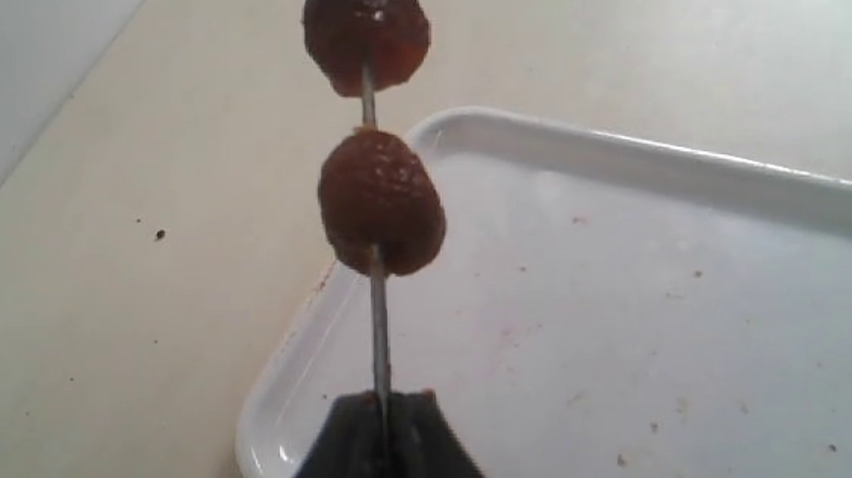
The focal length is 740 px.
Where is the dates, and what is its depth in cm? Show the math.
Pixel: (368, 27)
Opposite edges: (312, 55), (418, 2)
Apparent size = √((418 − 312)² + (55 − 2)²) = 119 px
Actual size ≈ 2.2 cm
Distance = focal length × actual size / apparent size = 740 × 2.2 / 119 = 13.7 cm
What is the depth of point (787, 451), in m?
0.242
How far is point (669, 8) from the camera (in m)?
0.373
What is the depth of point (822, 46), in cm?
33.8
